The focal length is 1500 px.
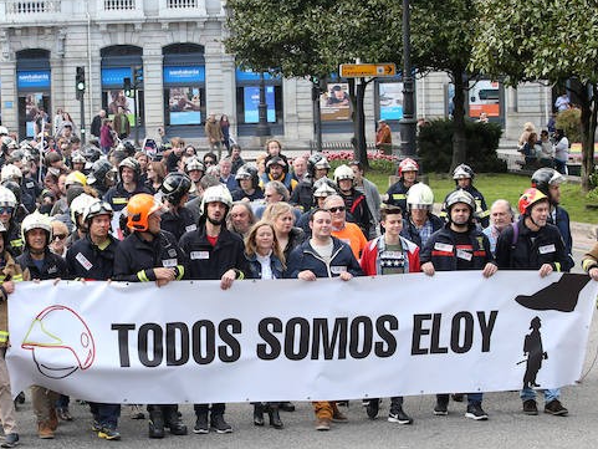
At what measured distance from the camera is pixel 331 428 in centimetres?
1154

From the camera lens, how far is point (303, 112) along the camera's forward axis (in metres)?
64.6

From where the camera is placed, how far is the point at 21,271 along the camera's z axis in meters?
11.3

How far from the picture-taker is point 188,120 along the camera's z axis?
6454 cm

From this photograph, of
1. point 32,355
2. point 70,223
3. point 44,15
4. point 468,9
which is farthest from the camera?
point 44,15

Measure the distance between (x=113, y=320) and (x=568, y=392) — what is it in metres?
4.05

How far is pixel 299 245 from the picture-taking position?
11875 millimetres

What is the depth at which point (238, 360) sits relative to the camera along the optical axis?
11.5 metres

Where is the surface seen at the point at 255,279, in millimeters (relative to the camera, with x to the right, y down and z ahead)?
(-336, 423, 11617)

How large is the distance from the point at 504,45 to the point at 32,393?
767 inches

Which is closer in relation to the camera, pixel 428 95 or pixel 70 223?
pixel 70 223

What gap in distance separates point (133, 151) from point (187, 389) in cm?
1395

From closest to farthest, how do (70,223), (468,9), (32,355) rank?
(32,355), (70,223), (468,9)

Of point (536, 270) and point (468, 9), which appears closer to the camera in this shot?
point (536, 270)

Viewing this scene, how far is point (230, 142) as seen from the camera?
5557 centimetres

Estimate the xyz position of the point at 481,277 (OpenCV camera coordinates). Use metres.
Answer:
(1.42, 0.42, 11.84)

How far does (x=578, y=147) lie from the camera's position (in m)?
54.0

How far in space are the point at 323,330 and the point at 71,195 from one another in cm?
527

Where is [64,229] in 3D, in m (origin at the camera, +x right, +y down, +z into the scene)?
(-1.92, 0.04, 12.18)

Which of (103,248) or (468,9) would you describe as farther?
(468,9)

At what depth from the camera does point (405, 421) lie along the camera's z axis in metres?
11.7

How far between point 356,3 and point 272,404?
28.6 metres

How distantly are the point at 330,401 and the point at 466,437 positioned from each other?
1139 mm
